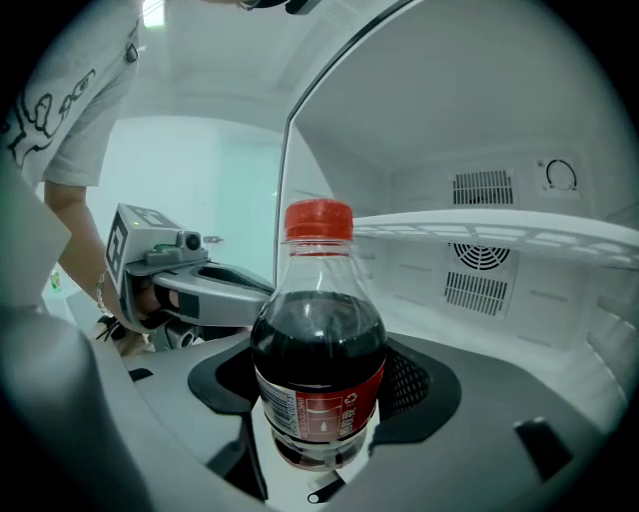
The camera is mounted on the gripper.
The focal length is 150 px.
From where the picture was taken, pixel x=361, y=267 is about 0.9 feet away.
Pixel x=227, y=135 lies at roughly 4.5 feet from the camera.
Measured from the camera, the drink bottle near x=317, y=339 is 0.2 feet away.
In the comparison between pixel x=422, y=348 and pixel x=271, y=161, the closer to the camera is pixel x=422, y=348.
In the real scene, pixel x=361, y=267 and the drink bottle near x=317, y=339 are separated by 0.7 feet, point to point.
Pixel x=276, y=185 lies at a distance from pixel x=264, y=252 of about 2.7 feet.
Measured point to point, pixel x=227, y=135 and pixel x=422, y=348 are 7.7 feet apart.
